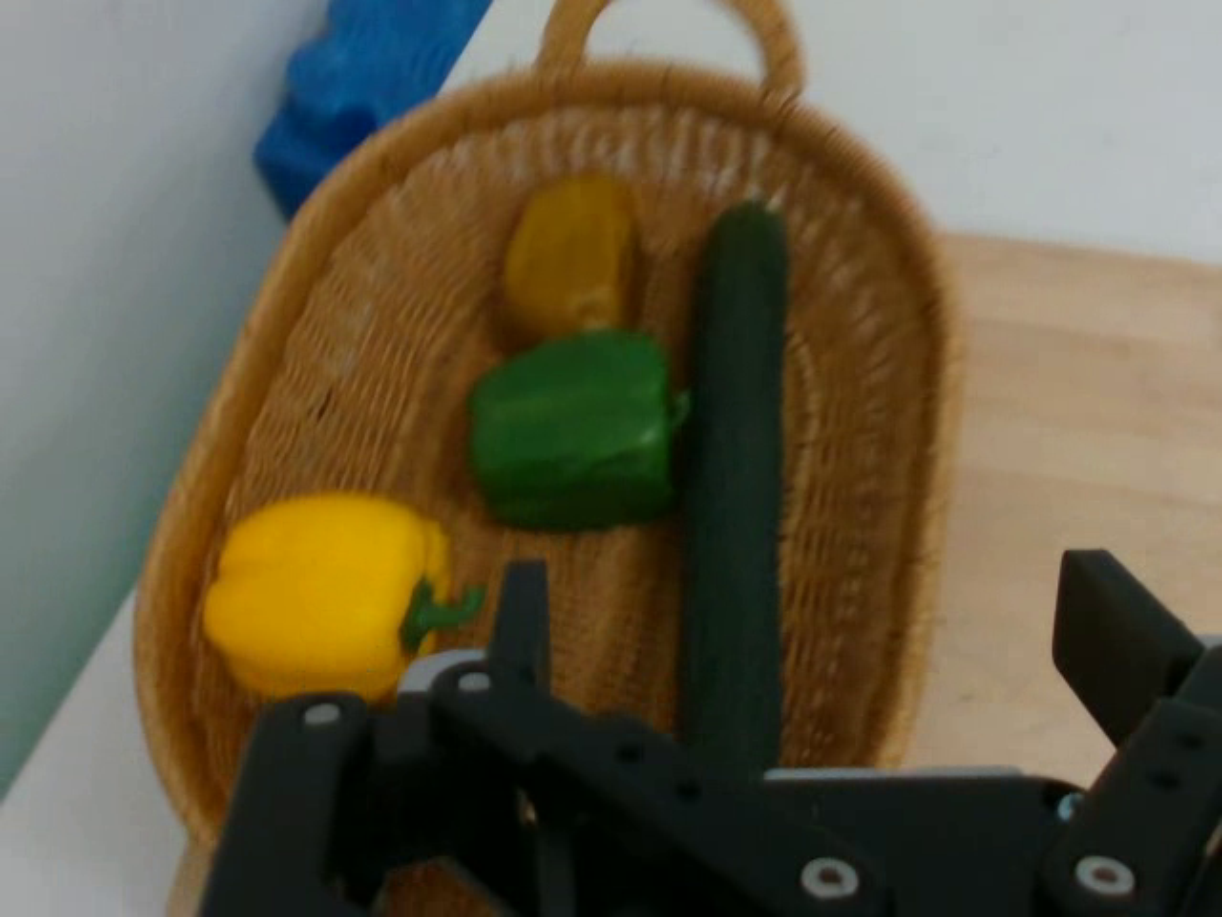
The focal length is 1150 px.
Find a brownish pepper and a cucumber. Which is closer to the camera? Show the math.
Brownish pepper: at (569, 256), depth: about 46.3 cm
Cucumber: at (736, 480), depth: about 41.8 cm
Comparison: 41.8 < 46.3
Closer: cucumber
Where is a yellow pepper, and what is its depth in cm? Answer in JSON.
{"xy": [314, 591], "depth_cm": 38.8}
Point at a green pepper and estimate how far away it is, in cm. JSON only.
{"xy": [569, 428], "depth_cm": 41.4}
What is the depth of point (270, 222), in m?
0.729
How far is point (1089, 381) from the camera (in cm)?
49.0
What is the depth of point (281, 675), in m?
0.388
